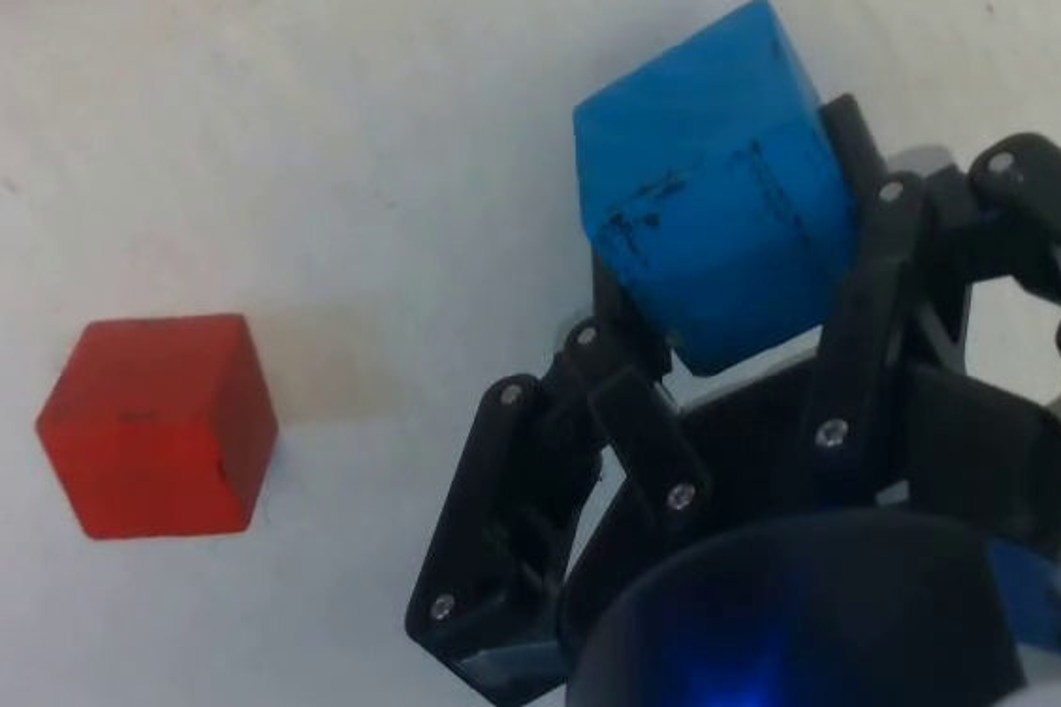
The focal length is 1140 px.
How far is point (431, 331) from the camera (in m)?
0.365
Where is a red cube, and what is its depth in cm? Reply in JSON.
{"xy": [157, 422], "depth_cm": 32.1}
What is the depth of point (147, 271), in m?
0.347
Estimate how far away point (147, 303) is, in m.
0.354
